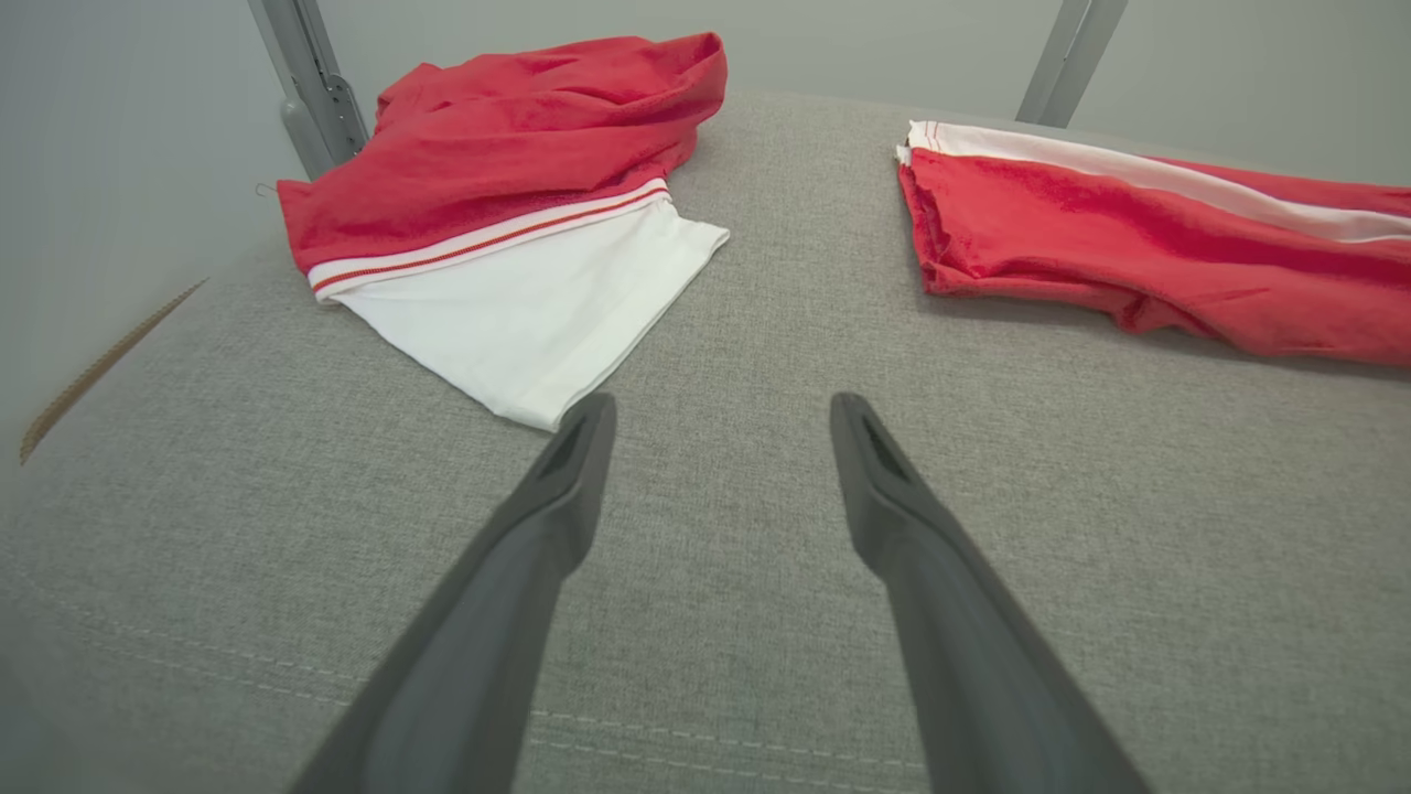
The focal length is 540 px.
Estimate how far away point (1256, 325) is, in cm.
21.3
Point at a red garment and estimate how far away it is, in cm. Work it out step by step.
Position in the image: (521, 133)
Edges: (284, 209), (725, 73)
Size in pixels = √((725 − 284)² + (209 − 73)²) = 461 px
Real size ≈ 22.3 cm
Depth = focal length × real size / size in pixels = 540 × 22.3 / 461 = 26.1 cm
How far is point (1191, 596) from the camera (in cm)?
16.7
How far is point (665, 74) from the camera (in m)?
0.29
